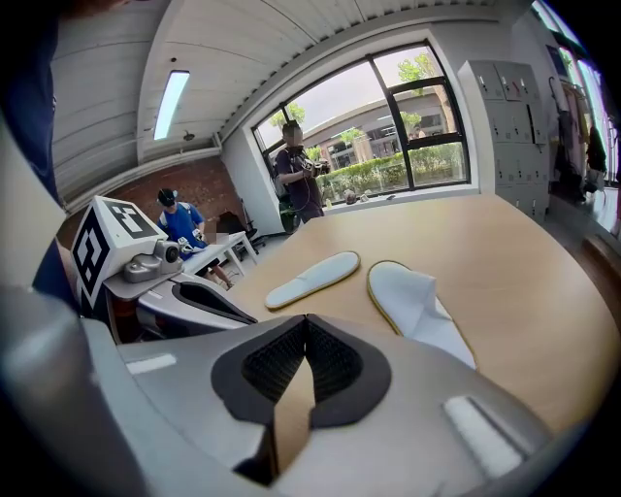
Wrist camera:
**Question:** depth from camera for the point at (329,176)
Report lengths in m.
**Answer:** around 2.460 meters

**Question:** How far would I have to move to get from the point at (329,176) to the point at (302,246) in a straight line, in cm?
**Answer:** around 226.2 centimeters

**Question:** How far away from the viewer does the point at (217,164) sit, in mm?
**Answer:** around 2925 millimeters

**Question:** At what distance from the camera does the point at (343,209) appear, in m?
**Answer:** around 2.233 meters

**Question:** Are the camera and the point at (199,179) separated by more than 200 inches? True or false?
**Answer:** false

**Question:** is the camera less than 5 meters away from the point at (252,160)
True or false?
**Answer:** true

